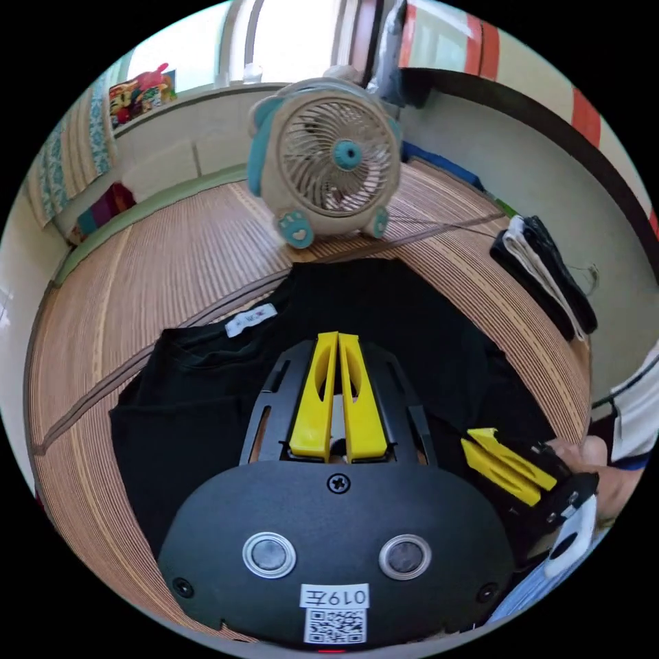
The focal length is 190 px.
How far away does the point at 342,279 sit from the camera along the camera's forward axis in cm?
33.9

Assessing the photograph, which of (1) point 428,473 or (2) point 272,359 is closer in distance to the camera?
(1) point 428,473

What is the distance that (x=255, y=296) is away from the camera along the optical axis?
32.0 cm

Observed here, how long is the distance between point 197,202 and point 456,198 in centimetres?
128.5

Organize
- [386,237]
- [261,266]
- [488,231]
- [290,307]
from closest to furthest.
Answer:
1. [290,307]
2. [261,266]
3. [386,237]
4. [488,231]

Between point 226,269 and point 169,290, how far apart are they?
145 mm

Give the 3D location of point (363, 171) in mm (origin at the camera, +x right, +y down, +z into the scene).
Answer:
(65, -355, 329)

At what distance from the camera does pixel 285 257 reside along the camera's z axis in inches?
15.00

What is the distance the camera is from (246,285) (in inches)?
13.04

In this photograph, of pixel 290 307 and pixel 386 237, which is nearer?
pixel 290 307

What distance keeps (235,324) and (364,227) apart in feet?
1.226

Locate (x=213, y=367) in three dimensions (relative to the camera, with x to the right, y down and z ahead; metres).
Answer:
(-0.169, 0.046, 0.240)

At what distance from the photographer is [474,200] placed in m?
0.840

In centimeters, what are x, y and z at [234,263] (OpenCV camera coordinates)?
(-21.0, -15.0, 36.4)

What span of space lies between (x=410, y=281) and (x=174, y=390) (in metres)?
0.445

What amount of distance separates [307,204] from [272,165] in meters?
0.105

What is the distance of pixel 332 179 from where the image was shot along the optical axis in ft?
1.044

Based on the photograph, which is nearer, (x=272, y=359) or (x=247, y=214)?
(x=272, y=359)

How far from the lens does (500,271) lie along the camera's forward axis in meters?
0.459

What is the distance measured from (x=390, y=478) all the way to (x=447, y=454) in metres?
0.254

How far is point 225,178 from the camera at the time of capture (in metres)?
0.724

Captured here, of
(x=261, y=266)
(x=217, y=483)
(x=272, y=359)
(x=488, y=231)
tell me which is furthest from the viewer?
(x=488, y=231)

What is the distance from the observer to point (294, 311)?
29.7 centimetres
